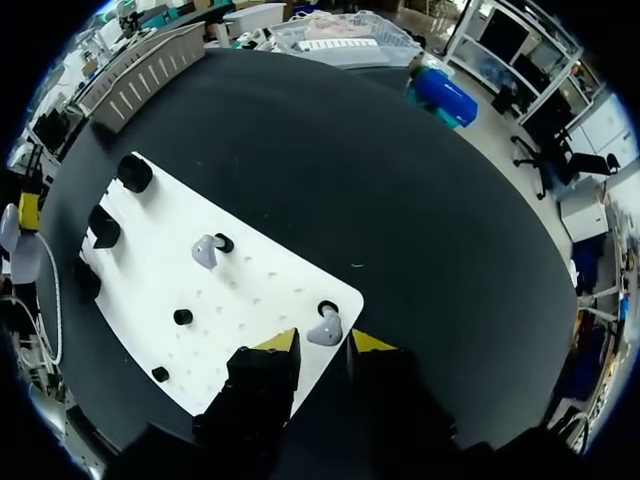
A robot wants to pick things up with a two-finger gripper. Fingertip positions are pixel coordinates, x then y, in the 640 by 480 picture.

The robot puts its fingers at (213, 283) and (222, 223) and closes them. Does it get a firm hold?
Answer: Yes

